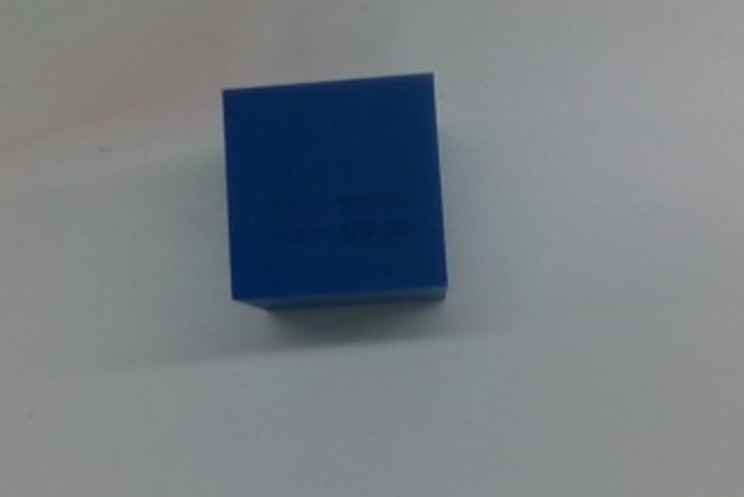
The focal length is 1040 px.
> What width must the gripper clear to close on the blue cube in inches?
1.9 in
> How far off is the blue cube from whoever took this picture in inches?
9.4 in
